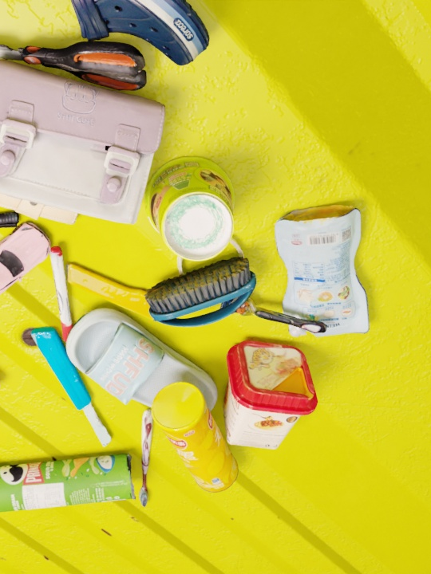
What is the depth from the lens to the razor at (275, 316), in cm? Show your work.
Edge pixels: (237, 307), (326, 329)
Physical size across the view ~ 12.2 cm
Apparent size = sqrt((326 - 237)**2 + (329 - 307)**2) = 92 px
Focal length ~ 730 px
Distance = focal length * physical size / apparent size = 730 * 12.2 / 92 = 96.8 cm
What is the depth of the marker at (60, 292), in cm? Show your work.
Edge pixels: (52, 246), (67, 339)
Physical size across the view ~ 12.4 cm
Apparent size = sqrt((67 - 52)**2 + (339 - 246)**2) = 94 px
Distance = focal length * physical size / apparent size = 730 * 12.4 / 94 = 96.3 cm
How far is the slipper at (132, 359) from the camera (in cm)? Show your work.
Edge pixels: (83, 316), (212, 409)
Physical size across the view ~ 21.8 cm
Apparent size = sqrt((212 - 83)**2 + (409 - 316)**2) = 159 px
Distance = focal length * physical size / apparent size = 730 * 21.8 / 159 = 100.1 cm
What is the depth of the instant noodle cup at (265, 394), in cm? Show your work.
Edge pixels: (268, 342), (268, 449)
Physical size across the view ~ 14.8 cm
Apparent size = 449 - 342 = 107 px
Distance = focal length * physical size / apparent size = 730 * 14.8 / 107 = 101.0 cm
